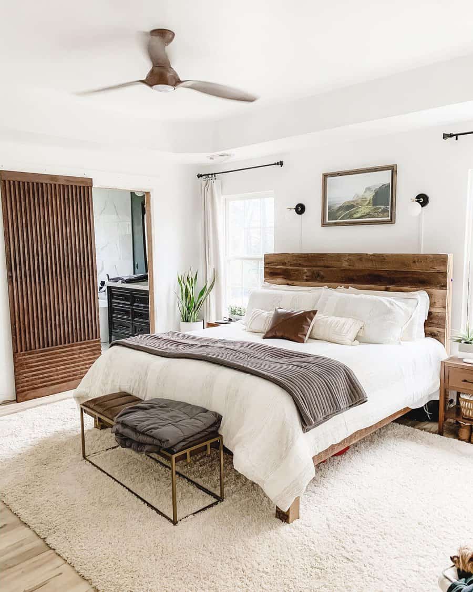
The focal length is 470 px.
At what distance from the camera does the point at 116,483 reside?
278cm

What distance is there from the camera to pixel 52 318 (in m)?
4.59

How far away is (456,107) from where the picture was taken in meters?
3.31

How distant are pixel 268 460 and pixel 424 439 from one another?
158 centimetres

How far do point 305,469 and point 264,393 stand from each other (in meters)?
0.43

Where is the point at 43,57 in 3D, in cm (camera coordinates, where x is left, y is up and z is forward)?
(124, 153, 300)

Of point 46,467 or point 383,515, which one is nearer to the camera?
point 383,515

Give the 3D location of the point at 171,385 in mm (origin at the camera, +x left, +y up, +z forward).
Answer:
(415, -574, 2980)

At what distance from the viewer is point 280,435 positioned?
2396mm

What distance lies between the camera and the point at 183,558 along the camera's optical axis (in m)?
2.14

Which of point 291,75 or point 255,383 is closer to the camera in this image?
point 255,383

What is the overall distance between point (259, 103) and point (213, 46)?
1331mm

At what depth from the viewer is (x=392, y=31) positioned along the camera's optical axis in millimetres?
2709

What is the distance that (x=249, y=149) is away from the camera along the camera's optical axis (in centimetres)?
477

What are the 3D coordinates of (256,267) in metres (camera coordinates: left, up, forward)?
(-0.23, 0.34, 5.54)

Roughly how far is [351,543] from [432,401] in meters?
1.91

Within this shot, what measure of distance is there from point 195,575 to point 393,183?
3.42 metres

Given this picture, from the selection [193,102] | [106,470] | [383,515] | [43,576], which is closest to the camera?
[43,576]

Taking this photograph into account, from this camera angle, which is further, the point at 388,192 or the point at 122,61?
the point at 388,192

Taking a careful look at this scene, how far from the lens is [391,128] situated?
12.9 ft

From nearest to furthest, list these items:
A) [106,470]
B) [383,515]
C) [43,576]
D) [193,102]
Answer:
[43,576]
[383,515]
[106,470]
[193,102]

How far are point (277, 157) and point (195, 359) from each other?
288cm

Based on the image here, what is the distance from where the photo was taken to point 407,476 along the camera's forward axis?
9.38ft
